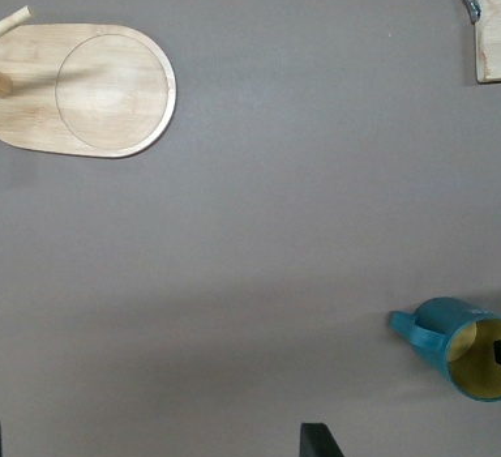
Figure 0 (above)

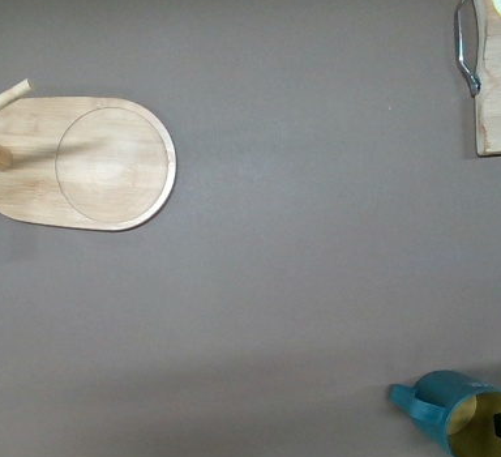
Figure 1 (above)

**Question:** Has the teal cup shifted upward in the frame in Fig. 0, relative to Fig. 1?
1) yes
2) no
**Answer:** 1

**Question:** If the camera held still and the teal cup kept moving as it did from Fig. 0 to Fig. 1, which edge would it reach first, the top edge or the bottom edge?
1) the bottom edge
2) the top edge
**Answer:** 1

